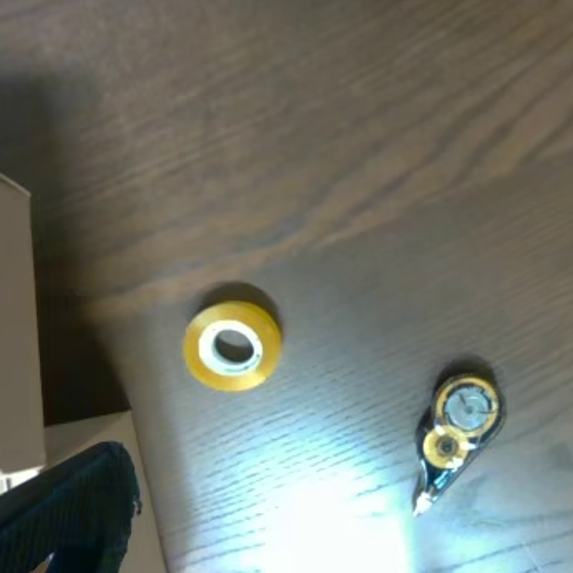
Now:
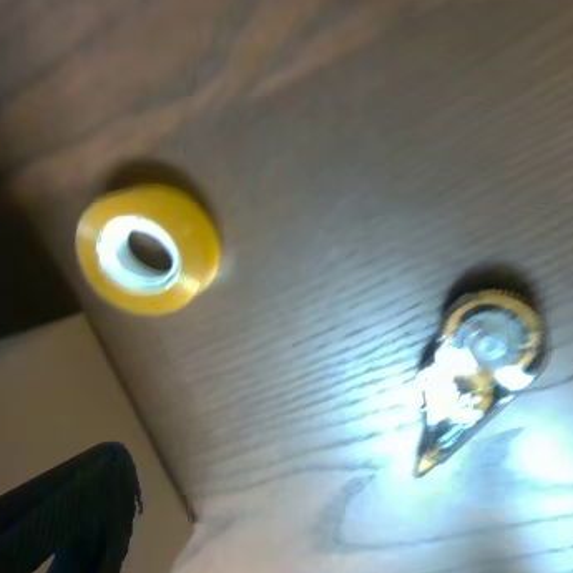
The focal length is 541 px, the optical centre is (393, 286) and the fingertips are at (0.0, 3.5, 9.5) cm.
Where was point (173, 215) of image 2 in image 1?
[259, 320]
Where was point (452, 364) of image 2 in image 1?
[442, 426]
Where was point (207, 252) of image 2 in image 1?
[275, 348]
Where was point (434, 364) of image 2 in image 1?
[429, 427]
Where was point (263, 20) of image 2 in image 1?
[331, 202]
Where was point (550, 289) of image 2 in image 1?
[503, 374]
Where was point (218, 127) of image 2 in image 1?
[292, 264]
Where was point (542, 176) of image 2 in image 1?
[497, 302]
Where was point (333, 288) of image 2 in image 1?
[359, 374]
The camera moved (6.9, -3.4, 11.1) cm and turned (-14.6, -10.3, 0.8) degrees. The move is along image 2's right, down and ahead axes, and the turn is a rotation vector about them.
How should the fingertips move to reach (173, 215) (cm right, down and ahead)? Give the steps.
In image 1: (259, 320)
Lens distortion: small
Without the rotation = (259, 320) rotated by (14.6, 10.3, -0.8) degrees = (358, 183)
Shift in x = 358 - 173 = 185 px
Pixels from centre = 358 - 393 = -35 px
Depth = (focal length * move right - pixels from centre * move ahead) / shift = (541 * 6.9 - (-35) * 11.1) / 185 = (3732.9 - (-388.5)) / 185 = 4121.4 / 185 = 22.3 cm
Right of the camera = (x - centre x) * depth / focal length = (173 - 393) * 22.3 / 541 = -9.1 cm
Down from the camera = (y - centre y) * depth / focal length = (215 - 286) * 22.3 / 541 = -2.9 cm
From the fingertips = (right, down, depth) - fingertips = (-9.1, -2.9, 22.3) - (0.0, 3.5, 9.5) = (-9.1, -6.4, 12.8) cm
Between the fingers? no
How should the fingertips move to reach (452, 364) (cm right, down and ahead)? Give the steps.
In image 1: (442, 426)
Lens distortion: small
Without the rotation = (442, 426) rotated by (14.6, 10.3, -0.8) degrees = (541, 286)
Shift in x = 541 - 452 = 89 px
Pixels from centre = 541 - 393 = 148 px
Depth = (focal length * move right - pixels from centre * move ahead) / shift = (541 * 6.9 - 148 * 11.1) / 89 = (3732.9 - 1642.8) / 89 = 2090.1 / 89 = 23.5 cm
Right of the camera = (x - centre x) * depth / focal length = (452 - 393) * 23.5 / 541 = 2.6 cm
Down from the camera = (y - centre y) * depth / focal length = (364 - 286) * 23.5 / 541 = 3.4 cm
From the fingertips = (right, down, depth) - fingertips = (2.6, 3.4, 23.5) - (0.0, 3.5, 9.5) = (2.6, -0.1, 14.0) cm
Between the fingers? no
